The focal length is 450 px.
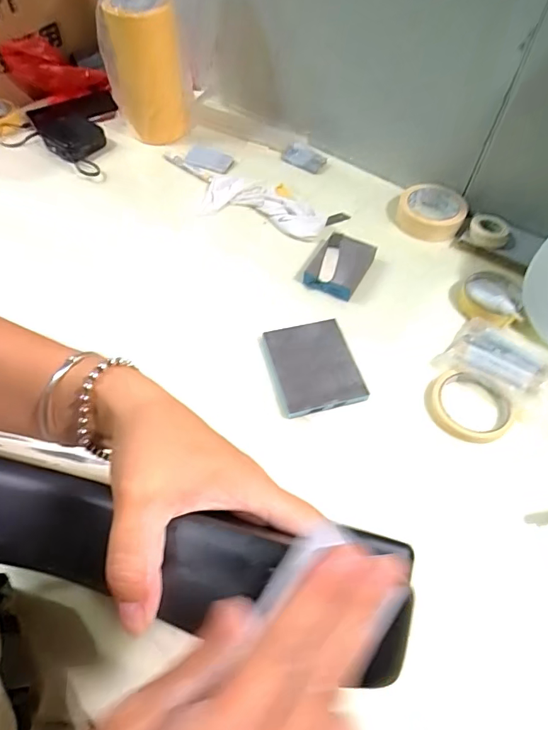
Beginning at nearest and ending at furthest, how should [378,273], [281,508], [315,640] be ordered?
[315,640]
[281,508]
[378,273]

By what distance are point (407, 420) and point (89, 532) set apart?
0.393 meters

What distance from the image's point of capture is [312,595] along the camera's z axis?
0.525 feet

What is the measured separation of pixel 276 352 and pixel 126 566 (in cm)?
39.4

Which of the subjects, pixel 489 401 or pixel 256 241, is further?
pixel 256 241

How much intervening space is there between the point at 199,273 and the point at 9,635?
19.85 inches

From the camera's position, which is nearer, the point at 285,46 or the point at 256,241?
the point at 256,241

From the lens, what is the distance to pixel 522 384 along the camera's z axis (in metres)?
0.531

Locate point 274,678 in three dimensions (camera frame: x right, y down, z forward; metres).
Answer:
(0.000, 0.100, 0.145)

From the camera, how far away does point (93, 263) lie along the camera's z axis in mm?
755

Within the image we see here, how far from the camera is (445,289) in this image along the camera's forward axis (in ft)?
2.048

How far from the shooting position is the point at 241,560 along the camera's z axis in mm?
180

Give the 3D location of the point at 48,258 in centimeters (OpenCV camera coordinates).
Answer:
(-37.9, -17.8, 76.3)

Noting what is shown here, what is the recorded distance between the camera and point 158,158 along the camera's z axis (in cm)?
78.3

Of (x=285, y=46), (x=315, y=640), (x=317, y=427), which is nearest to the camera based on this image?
(x=315, y=640)

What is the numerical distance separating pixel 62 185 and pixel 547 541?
33.15 inches

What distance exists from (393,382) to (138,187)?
527 millimetres

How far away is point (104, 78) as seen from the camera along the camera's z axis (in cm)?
85.5

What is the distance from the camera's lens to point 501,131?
633 millimetres

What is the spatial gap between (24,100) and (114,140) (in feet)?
0.779

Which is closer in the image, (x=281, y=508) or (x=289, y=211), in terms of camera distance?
(x=281, y=508)

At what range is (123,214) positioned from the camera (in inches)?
29.18

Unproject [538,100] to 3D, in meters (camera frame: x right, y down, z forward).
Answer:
(0.349, -0.349, 0.599)
